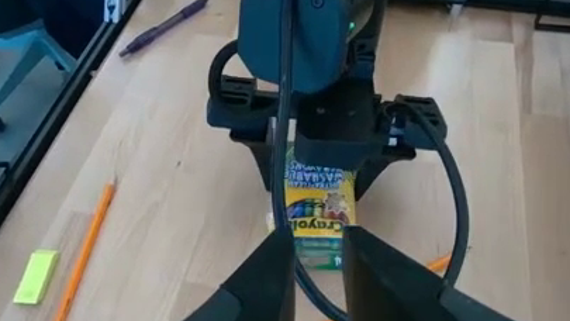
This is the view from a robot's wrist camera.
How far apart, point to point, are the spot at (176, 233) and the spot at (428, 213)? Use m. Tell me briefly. Close to 0.230 metres.
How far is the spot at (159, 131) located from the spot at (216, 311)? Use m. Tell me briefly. About 0.435 metres apart.
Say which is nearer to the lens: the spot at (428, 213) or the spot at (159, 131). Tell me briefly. The spot at (428, 213) is in front.
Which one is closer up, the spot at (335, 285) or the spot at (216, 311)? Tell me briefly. It looks like the spot at (216, 311) is nearer.
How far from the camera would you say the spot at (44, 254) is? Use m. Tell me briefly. The spot at (44, 254) sits about 0.397 metres away.
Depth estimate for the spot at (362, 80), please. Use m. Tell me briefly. That's 0.314 metres.
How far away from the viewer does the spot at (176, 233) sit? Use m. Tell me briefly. The depth is 0.410 metres.
